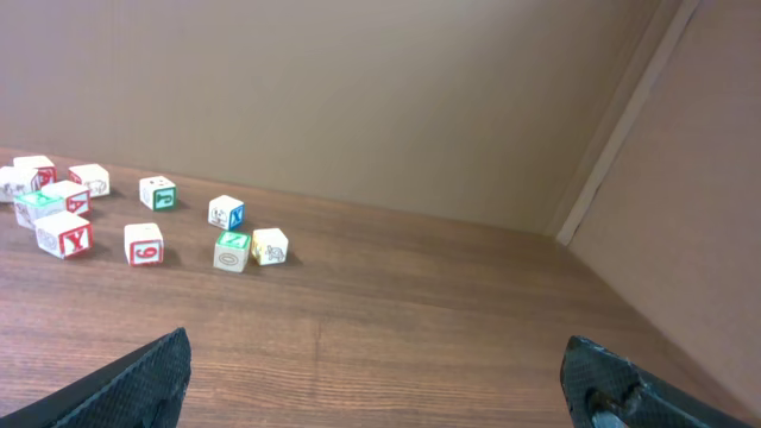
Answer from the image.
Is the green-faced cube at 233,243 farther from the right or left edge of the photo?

Right.

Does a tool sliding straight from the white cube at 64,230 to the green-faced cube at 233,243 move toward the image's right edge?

Yes.

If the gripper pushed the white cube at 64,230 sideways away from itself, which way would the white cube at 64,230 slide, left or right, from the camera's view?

Left.

